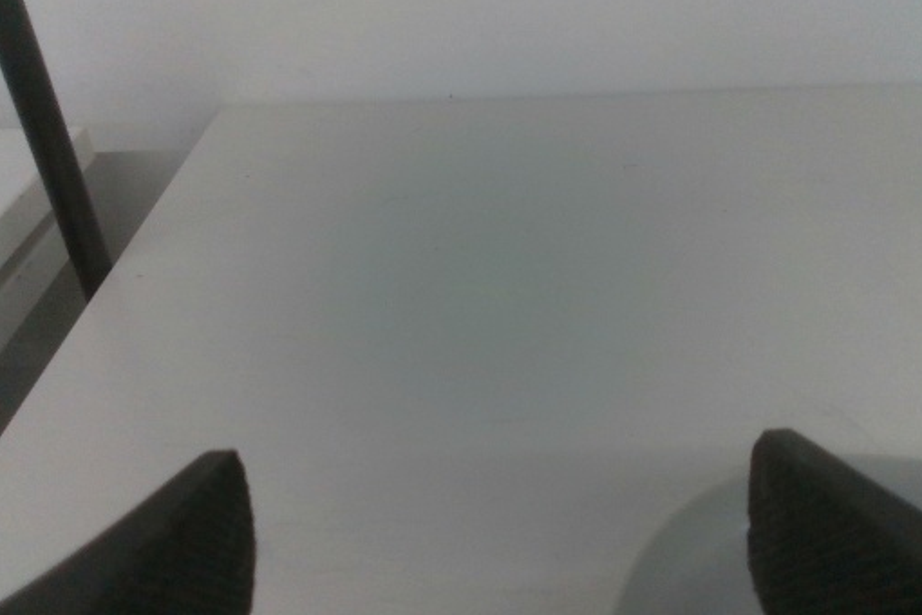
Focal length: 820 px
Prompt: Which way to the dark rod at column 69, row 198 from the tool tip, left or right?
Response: Left.

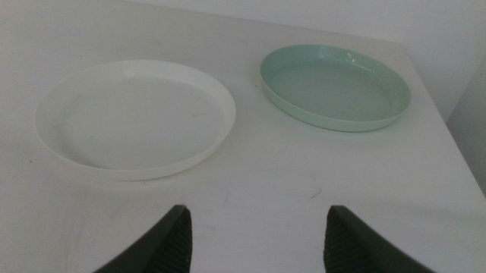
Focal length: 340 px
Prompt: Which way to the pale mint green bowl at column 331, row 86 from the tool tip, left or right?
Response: Right.

